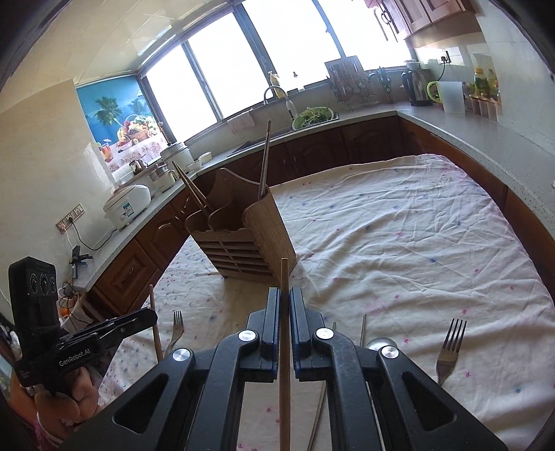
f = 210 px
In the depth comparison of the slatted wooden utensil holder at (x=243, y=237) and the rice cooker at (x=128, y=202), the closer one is the slatted wooden utensil holder.
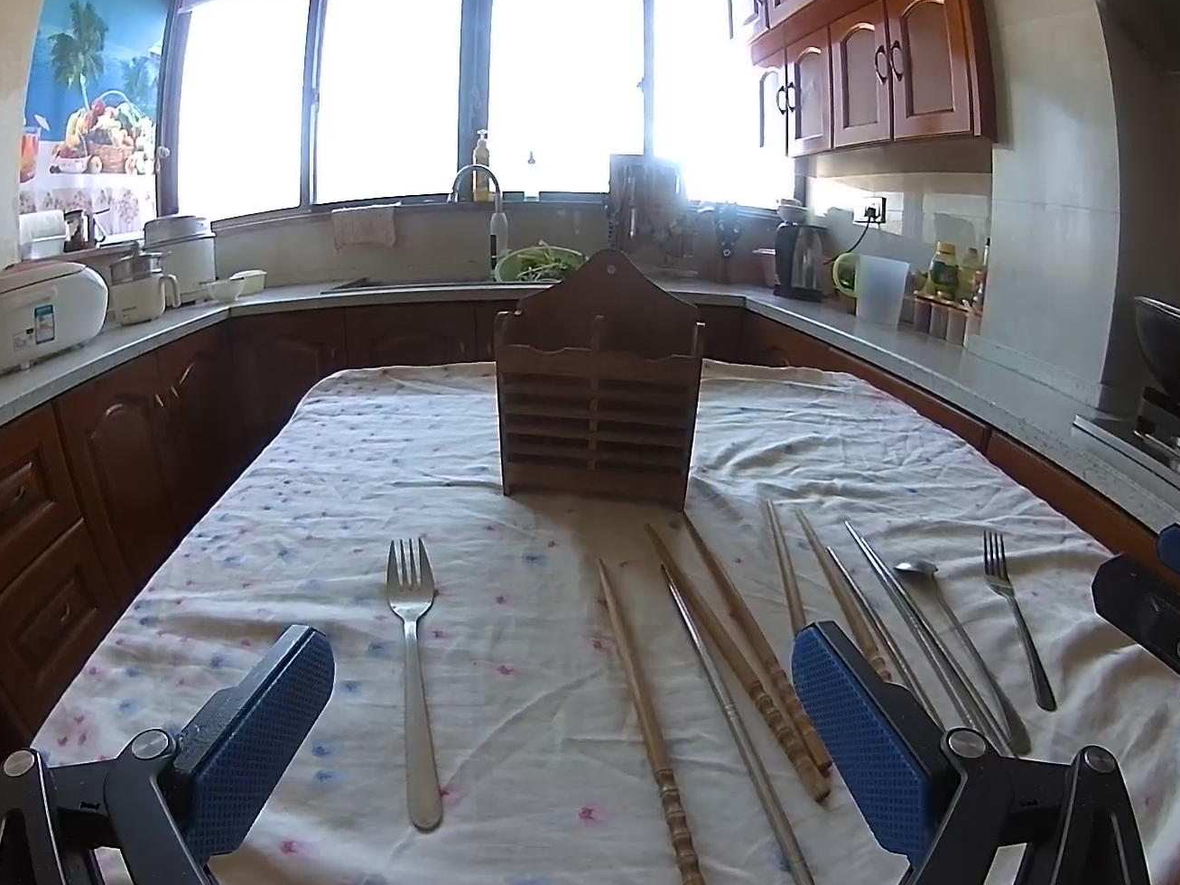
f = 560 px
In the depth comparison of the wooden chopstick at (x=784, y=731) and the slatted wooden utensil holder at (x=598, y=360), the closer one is the wooden chopstick.
